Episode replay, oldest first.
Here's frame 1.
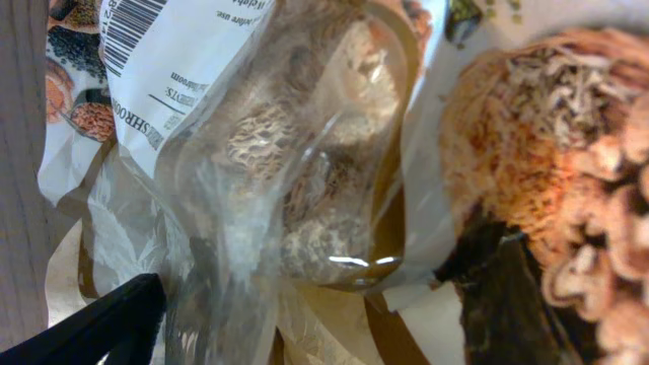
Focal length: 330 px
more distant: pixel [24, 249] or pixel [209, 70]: pixel [24, 249]
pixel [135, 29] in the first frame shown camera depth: 8 centimeters
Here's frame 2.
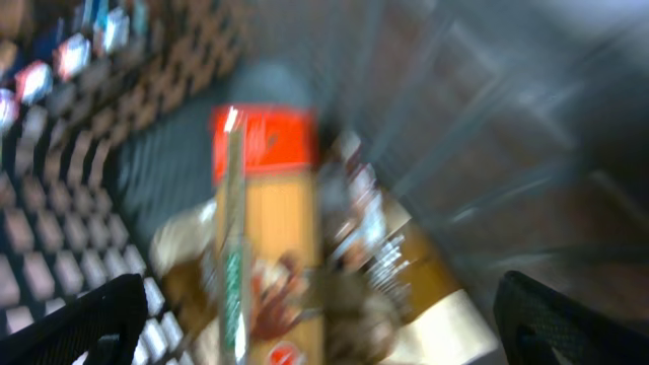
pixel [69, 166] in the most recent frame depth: 30 centimeters
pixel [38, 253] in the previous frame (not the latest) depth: 11 centimeters
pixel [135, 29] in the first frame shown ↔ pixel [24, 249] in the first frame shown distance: 9 centimeters
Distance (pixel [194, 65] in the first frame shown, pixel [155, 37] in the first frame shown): 1 centimeter
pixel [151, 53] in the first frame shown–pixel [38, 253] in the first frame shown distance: 8 centimeters
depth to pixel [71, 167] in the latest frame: 30 centimeters
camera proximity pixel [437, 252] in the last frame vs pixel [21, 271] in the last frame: pixel [21, 271] in the last frame
